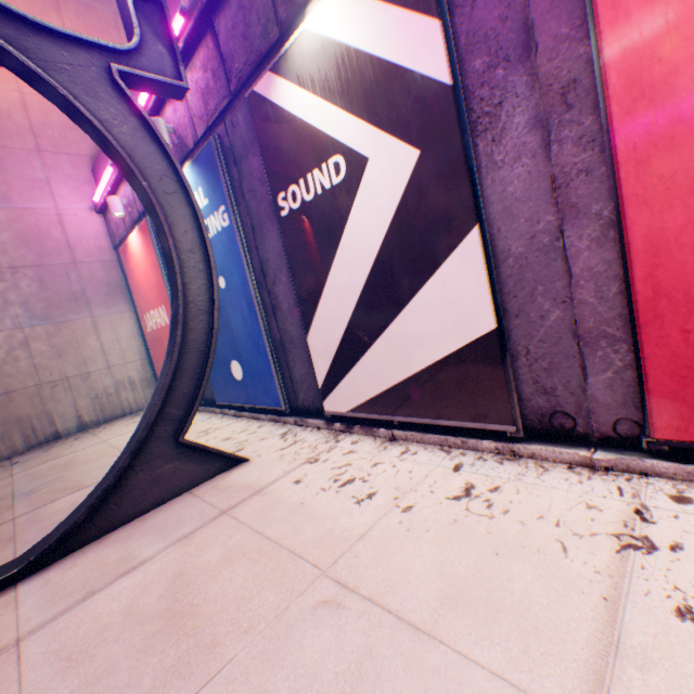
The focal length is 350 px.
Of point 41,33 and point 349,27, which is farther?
point 41,33

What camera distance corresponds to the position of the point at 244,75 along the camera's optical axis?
4547 millimetres

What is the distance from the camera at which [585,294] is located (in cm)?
261

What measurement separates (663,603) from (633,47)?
299 centimetres

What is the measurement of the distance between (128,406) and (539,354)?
11002 mm

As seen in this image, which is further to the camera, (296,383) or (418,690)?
(296,383)

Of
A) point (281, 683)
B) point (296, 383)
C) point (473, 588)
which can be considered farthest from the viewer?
point (296, 383)

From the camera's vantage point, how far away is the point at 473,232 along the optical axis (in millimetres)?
2926

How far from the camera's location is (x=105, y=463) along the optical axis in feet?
19.6

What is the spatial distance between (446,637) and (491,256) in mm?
2680

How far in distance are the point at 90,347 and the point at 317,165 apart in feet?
30.1

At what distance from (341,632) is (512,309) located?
262 cm

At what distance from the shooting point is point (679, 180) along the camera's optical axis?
204cm

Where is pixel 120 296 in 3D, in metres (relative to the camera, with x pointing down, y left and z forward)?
(-1.50, 6.71, 10.30)

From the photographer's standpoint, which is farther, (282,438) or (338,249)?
(282,438)

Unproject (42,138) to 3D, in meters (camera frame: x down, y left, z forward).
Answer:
(-5.61, 8.18, 9.33)

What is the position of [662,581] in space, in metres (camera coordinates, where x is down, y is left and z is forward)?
(1.17, -1.57, 1.73)

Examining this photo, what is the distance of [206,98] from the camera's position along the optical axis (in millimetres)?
5230

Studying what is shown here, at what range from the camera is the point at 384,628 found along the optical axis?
1.83 m

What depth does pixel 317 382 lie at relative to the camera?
16.4 feet

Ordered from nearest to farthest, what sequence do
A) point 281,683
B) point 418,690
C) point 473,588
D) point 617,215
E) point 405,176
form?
1. point 418,690
2. point 281,683
3. point 473,588
4. point 617,215
5. point 405,176

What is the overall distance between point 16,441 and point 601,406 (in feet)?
38.8

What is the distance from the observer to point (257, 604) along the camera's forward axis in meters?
2.19
